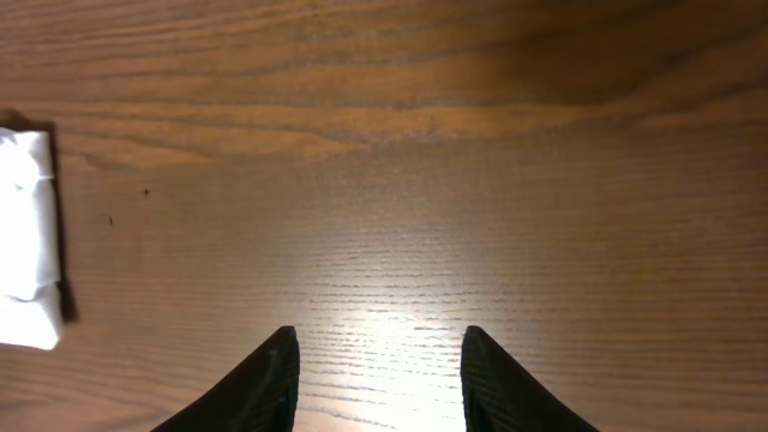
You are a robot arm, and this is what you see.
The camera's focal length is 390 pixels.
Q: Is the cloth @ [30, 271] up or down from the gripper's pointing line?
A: Go down.
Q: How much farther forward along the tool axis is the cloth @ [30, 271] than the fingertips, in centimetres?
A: The cloth @ [30, 271] is 16 cm ahead.
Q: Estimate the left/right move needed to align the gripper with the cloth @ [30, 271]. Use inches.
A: Something like 10 in left.
